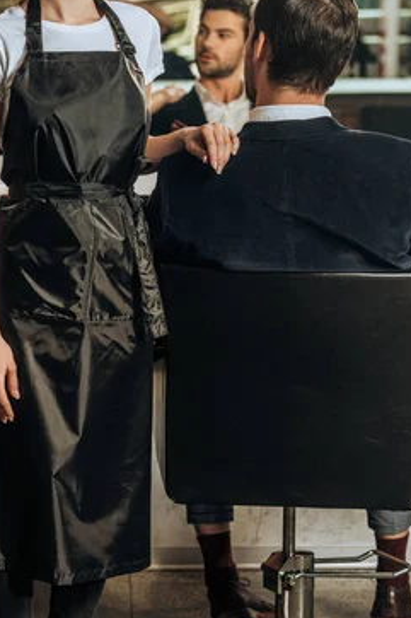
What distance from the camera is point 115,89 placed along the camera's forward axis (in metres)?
2.53

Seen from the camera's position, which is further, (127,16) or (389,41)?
(389,41)

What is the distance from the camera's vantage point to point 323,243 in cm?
268

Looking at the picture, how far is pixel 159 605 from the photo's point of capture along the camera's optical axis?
11.9 ft

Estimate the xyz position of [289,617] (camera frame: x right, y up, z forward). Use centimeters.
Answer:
(17, -63, 296)

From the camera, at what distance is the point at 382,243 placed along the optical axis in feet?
8.82

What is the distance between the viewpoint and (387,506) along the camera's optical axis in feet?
8.79

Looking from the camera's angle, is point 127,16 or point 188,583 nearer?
point 127,16

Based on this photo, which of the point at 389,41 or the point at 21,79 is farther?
the point at 389,41

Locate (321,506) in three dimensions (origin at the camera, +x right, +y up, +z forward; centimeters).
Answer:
(21, -36, 267)

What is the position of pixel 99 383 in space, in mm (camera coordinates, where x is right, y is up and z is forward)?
(-191, -134, 2595)

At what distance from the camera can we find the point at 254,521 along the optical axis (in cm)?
396

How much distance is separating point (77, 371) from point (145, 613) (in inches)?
46.9

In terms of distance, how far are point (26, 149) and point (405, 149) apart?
28.0 inches

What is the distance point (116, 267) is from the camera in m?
2.57

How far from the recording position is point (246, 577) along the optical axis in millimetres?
3821

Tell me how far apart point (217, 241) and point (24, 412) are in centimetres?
48

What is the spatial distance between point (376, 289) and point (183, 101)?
1.73m

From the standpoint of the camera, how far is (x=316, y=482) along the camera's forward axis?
2.67 m

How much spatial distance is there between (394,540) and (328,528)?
25.2 inches

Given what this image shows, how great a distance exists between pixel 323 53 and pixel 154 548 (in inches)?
67.8
